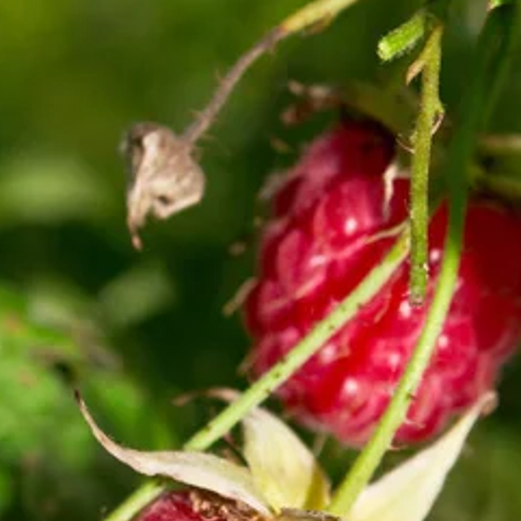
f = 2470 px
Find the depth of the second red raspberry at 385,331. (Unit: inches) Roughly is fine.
6 in

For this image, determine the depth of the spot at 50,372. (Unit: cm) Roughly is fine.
18 cm

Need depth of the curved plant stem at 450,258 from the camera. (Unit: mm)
150 mm

